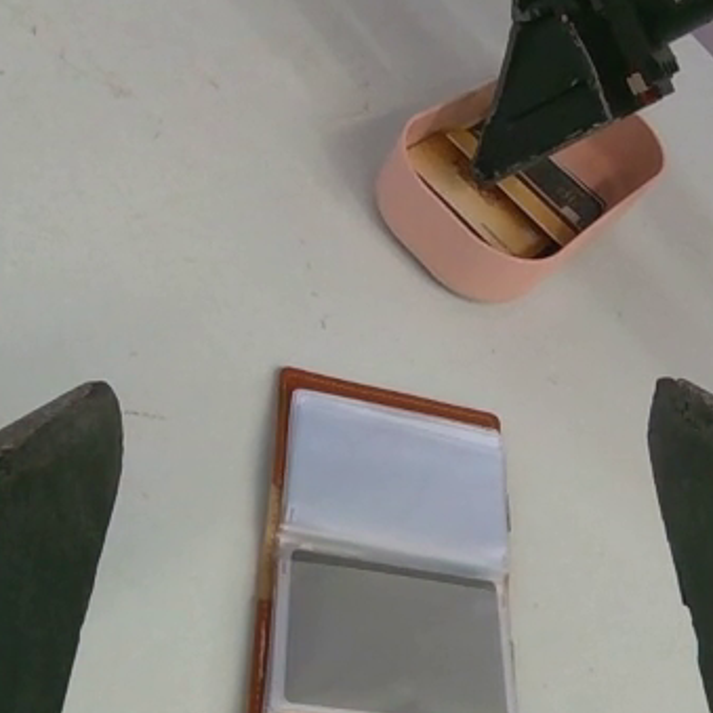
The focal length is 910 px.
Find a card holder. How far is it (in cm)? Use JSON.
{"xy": [379, 625], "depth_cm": 32.4}
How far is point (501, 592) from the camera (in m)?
0.36
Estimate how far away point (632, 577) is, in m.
0.40
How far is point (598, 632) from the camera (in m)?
0.38
